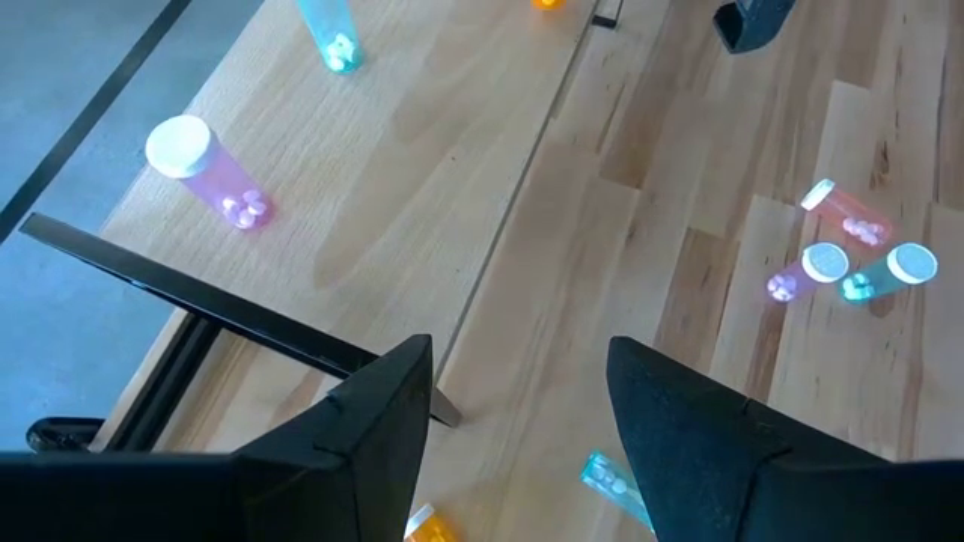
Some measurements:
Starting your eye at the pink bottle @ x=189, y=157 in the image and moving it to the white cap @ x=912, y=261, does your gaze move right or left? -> Right
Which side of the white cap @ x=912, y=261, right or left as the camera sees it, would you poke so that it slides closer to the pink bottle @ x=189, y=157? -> Right
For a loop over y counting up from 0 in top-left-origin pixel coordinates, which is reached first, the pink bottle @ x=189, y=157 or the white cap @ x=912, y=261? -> The pink bottle
